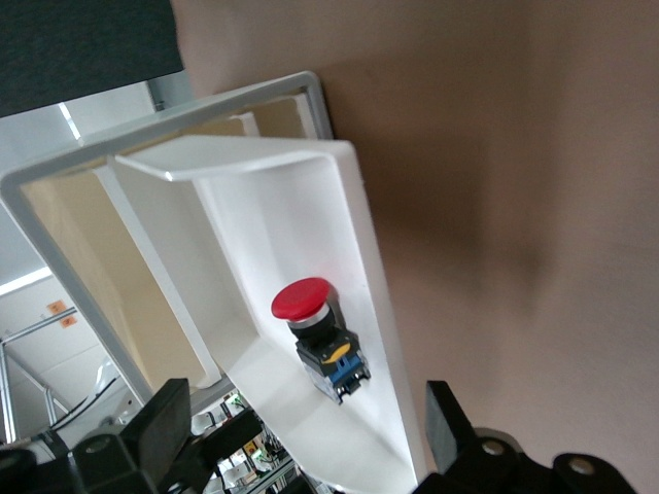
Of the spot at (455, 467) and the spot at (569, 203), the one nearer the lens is the spot at (455, 467).
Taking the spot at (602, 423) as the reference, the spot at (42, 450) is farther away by 32.6 centimeters.
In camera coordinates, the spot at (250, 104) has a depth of 37.1 centimeters.
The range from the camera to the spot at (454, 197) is 33.0 centimeters.
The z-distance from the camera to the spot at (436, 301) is 41.6 centimeters.
